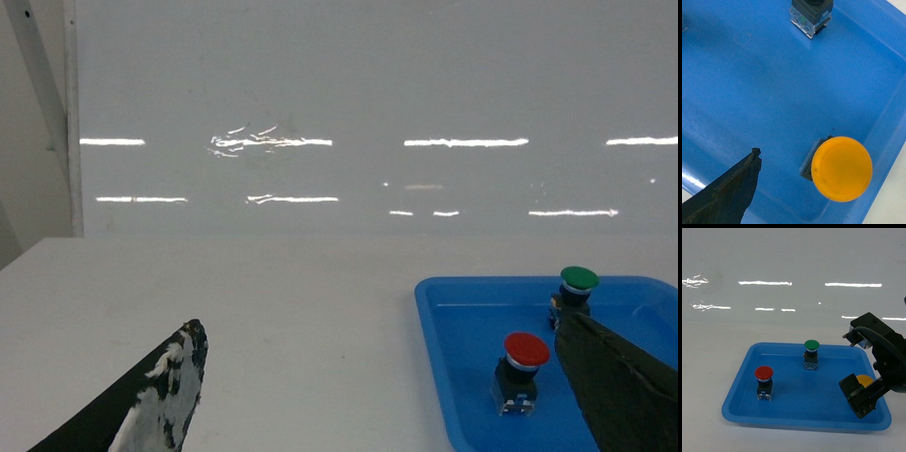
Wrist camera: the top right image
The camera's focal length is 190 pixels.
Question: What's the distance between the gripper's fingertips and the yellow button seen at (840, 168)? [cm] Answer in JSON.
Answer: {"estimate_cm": 1.0}

